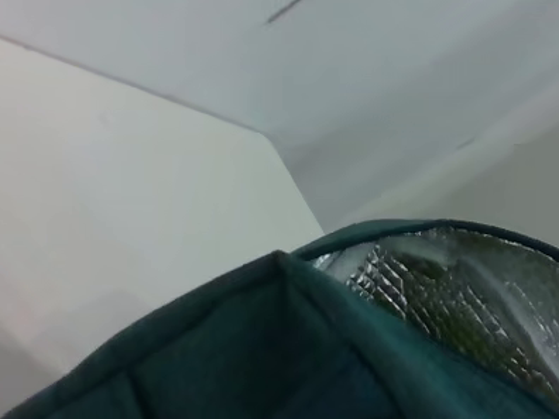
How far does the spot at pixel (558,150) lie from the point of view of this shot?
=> 151.0 cm.
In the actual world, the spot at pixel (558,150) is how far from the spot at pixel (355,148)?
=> 61.1 cm.
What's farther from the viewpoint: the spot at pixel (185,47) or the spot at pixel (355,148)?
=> The spot at pixel (355,148).
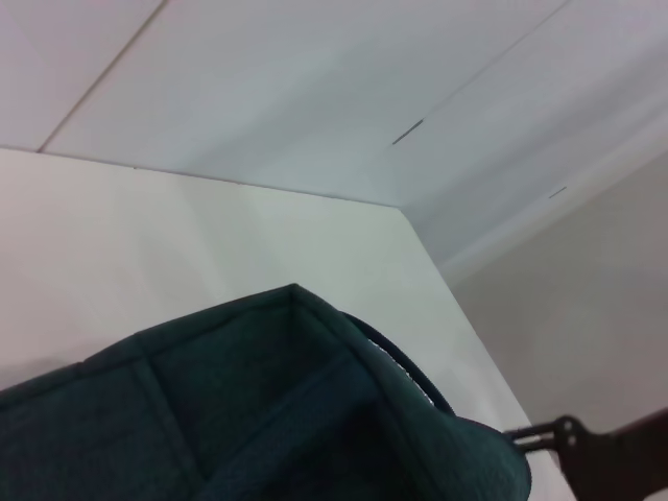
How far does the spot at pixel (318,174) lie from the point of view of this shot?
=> 70.3 cm.
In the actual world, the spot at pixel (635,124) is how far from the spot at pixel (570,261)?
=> 50.2 cm.
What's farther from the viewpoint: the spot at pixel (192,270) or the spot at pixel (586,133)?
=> The spot at pixel (586,133).
